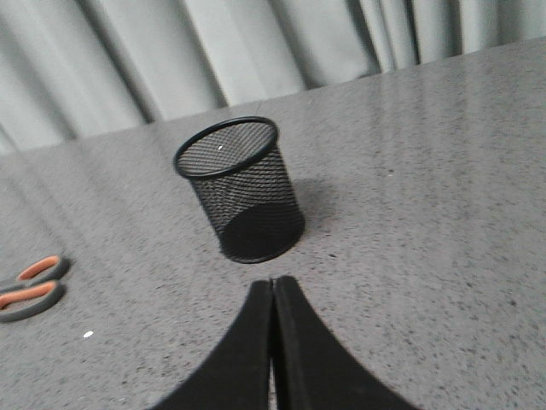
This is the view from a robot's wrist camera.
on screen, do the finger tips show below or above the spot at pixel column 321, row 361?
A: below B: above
B
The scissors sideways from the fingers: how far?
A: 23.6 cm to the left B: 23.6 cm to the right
A
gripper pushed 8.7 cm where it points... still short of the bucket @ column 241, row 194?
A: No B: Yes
B
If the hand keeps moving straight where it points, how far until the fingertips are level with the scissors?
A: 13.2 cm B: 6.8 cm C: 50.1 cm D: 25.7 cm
D
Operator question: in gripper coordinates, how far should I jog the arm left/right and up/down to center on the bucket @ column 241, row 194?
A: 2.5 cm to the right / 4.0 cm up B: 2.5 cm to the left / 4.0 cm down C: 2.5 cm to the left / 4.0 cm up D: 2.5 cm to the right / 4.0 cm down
B
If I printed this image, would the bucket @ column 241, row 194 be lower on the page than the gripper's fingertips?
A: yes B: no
B
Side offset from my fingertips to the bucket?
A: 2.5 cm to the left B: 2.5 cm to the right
A
